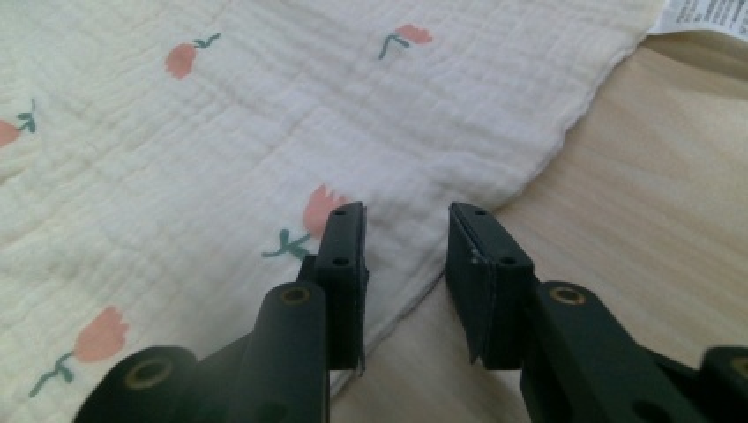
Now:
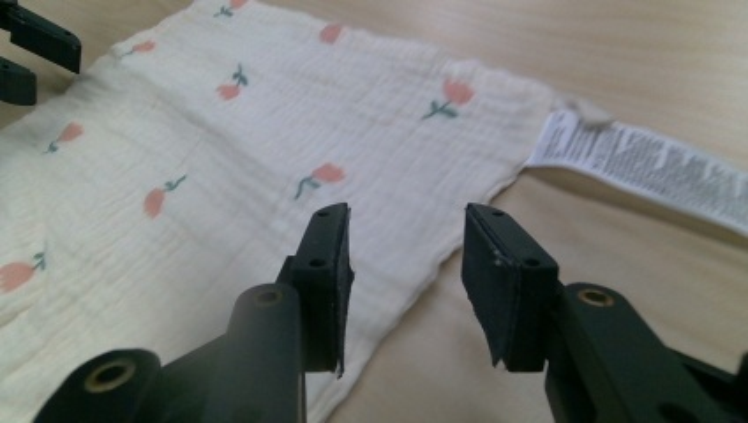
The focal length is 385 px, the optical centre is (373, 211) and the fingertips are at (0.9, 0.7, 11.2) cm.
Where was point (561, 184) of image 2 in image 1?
[690, 57]
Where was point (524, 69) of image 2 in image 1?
out of view
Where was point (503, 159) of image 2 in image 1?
[624, 24]
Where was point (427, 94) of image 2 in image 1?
out of view
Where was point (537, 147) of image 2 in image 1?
[663, 13]
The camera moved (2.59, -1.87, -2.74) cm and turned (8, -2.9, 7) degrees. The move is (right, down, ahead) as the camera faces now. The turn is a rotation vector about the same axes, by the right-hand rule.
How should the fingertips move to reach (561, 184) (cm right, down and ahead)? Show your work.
Match in image 1: (690, 57)
Lens distortion: small
With the camera's turn undone = (690, 57) rotated by (-8, 2.9, -7) degrees = (688, 74)
Shift in x = 688 - 561 = 127 px
Pixels from centre = 688 - 373 = 315 px
Depth = (focal length · move right - pixels from centre · move ahead) / shift = (385 · 2.59 - 315 · (-2.74)) / 127 = (997.15 - (-863.1)) / 127 = 1860.25 / 127 = 14.6 cm
Right of the camera = (x - centre x) · depth / focal length = (561 - 373) · 14.6 / 385 = 7.1 cm
Down from the camera = (y - centre y) · depth / focal length = (184 - 211) · 14.6 / 385 = -1.0 cm
Offset = (right, down, depth) - fingertips = (7.1, -1.0, 14.6) - (0.9, 0.7, 11.2) = (6.2, -1.7, 3.4) cm
Between the fingers? no
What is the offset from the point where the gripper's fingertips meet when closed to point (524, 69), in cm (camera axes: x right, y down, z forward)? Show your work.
Match in image 1: out of view, so can't triangulate
Depth by eye ≈ 19.2 cm
Right of the camera = (x - centre x) · depth / focal length = (524 - 373) · 19.2 / 385 = 7.5 cm
Down from the camera = (y - centre y) · depth / focal length = (69 - 211) · 19.2 / 385 = -7.1 cm
Offset = (right, down, depth) - fingertips = (7.5, -7.1, 19.2) - (0.9, 0.7, 11.2) = (6.6, -7.8, 8.0) cm
Between the fingers? no
